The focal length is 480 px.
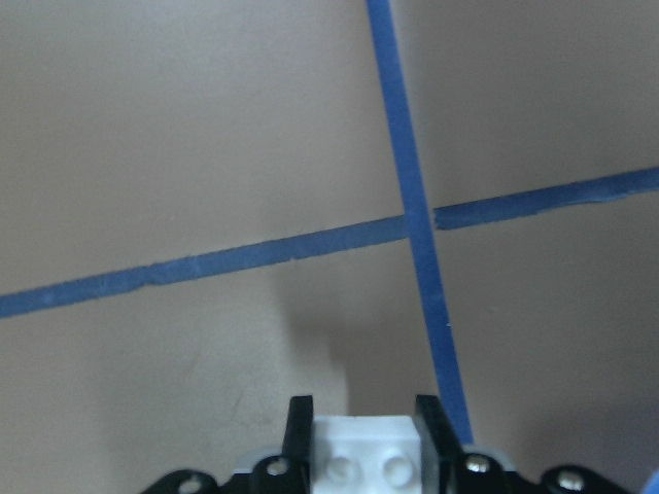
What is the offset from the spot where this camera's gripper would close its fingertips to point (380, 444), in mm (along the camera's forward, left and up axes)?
(-19, -2, 0)

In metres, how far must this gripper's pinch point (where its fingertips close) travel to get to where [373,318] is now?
0.064

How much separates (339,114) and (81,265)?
0.466ft

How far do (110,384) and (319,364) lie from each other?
10.1 cm

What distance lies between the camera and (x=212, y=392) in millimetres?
225

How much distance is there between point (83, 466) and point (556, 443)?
22.0 cm

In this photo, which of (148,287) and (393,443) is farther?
(148,287)

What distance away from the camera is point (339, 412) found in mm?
220

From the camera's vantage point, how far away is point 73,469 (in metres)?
0.228

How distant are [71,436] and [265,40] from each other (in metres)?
0.211

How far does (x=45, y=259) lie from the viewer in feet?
0.751

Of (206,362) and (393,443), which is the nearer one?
(393,443)

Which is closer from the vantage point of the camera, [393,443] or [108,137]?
[393,443]

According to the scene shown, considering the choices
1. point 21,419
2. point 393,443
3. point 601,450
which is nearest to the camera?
point 393,443

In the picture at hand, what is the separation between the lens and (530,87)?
0.215 meters

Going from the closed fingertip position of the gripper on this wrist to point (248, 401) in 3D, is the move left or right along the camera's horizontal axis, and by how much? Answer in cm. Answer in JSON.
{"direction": "left", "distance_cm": 5.2}

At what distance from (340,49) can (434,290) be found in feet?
0.391

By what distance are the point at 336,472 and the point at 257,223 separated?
0.118 m

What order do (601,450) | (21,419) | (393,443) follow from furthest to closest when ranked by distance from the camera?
1. (21,419)
2. (601,450)
3. (393,443)

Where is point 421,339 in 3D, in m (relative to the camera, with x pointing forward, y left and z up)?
(0.217, -0.040, -0.042)

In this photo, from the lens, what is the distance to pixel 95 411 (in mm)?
228

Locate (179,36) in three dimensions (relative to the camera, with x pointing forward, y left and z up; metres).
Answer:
(0.226, 0.073, 0.100)

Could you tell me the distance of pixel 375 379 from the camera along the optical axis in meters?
0.218

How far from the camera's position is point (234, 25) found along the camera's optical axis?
0.224 metres

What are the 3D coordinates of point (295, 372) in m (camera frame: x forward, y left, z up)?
(0.222, 0.018, -0.059)

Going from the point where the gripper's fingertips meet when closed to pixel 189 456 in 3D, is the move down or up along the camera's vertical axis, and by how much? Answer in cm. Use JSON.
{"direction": "down", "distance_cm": 4.1}

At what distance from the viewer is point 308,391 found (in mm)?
221
